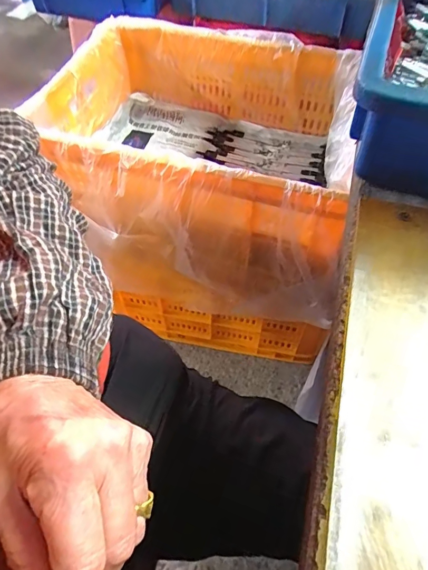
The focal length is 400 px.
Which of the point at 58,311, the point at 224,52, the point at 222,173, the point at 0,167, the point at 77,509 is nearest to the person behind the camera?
the point at 77,509

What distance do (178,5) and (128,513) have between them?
0.951m

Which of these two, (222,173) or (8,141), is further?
(222,173)

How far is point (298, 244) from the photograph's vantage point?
1.771 ft

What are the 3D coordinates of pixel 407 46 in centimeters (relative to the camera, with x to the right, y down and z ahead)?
(17.1, -21.1, 35.1)

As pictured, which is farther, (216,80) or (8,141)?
(216,80)

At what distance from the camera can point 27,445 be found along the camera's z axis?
16.6 cm

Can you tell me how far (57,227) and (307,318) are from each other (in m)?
0.425

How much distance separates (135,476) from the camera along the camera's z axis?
0.611ft

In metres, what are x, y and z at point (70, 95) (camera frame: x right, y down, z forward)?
(-0.225, -0.299, 0.626)

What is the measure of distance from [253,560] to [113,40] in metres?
0.954

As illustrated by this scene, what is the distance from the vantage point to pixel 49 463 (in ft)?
0.515

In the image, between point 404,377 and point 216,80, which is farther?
point 216,80

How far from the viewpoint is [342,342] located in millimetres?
222

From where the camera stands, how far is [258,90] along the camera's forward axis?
2.341ft

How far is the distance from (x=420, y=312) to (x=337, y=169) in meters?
0.380

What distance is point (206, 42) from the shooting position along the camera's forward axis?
0.677m

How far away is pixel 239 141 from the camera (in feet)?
2.525

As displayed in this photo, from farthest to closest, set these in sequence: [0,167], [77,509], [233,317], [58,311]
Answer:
1. [233,317]
2. [0,167]
3. [58,311]
4. [77,509]

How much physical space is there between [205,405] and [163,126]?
0.622 m

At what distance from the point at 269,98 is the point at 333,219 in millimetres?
350

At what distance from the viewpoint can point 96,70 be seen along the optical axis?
68.5cm

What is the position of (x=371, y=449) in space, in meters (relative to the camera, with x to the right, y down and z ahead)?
(0.073, 0.076, 0.185)
